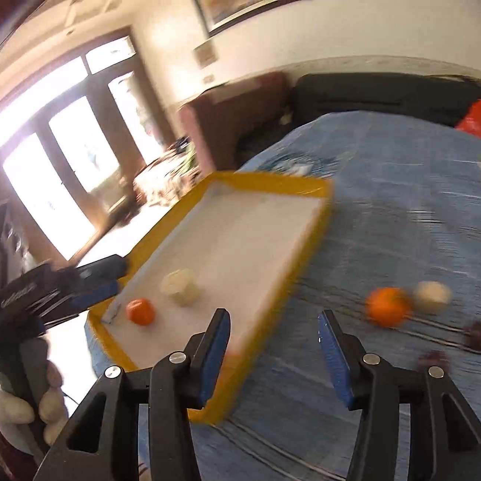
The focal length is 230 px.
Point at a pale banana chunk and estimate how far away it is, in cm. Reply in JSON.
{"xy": [180, 286], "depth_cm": 23.1}
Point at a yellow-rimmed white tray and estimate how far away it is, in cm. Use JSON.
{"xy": [313, 236], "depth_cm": 24.6}
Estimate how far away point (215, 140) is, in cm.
125.0
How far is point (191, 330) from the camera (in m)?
0.23
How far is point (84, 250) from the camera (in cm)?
219.6
